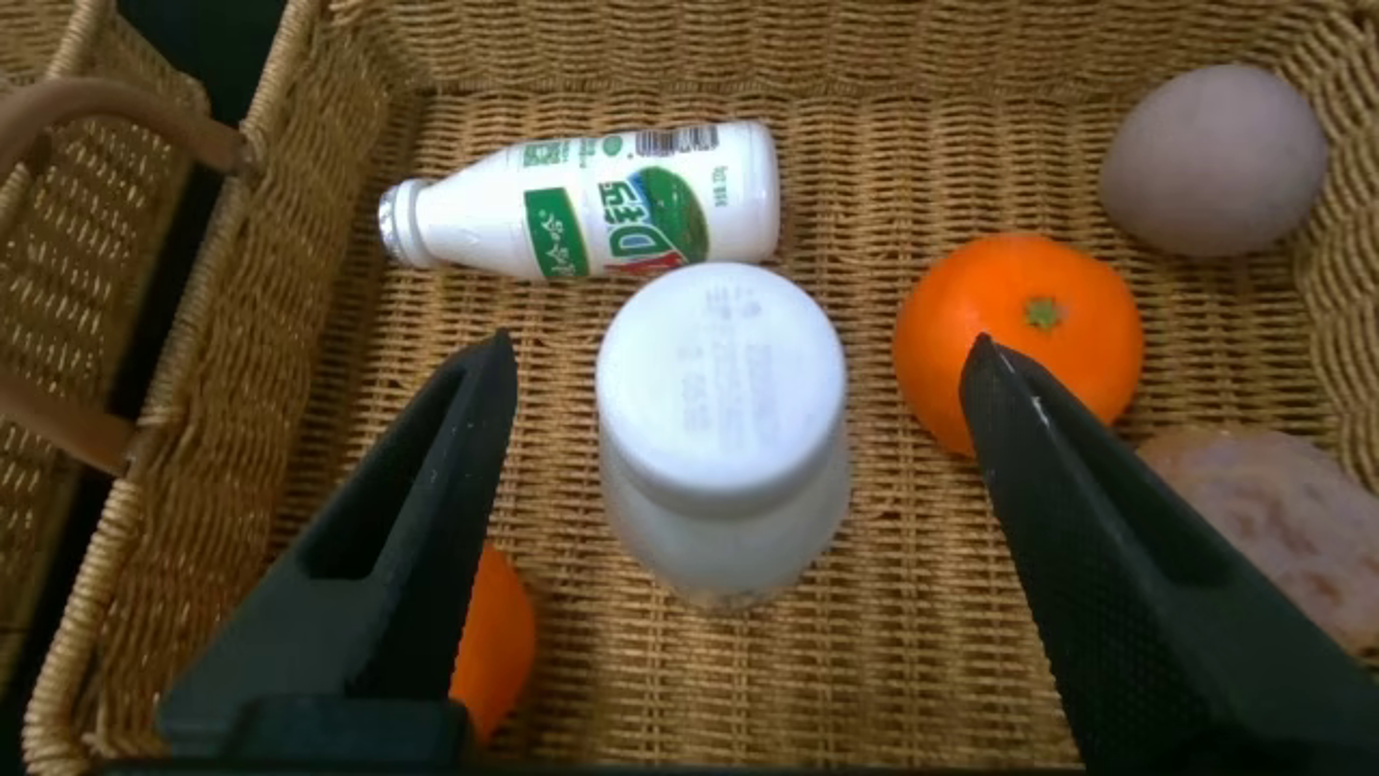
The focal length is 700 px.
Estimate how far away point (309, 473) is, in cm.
27.0
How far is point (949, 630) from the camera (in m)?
0.236
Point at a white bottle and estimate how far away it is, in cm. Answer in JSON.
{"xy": [658, 197], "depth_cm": 24.5}
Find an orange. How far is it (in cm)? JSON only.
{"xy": [1022, 289], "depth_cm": 21.3}
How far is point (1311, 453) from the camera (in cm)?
19.3
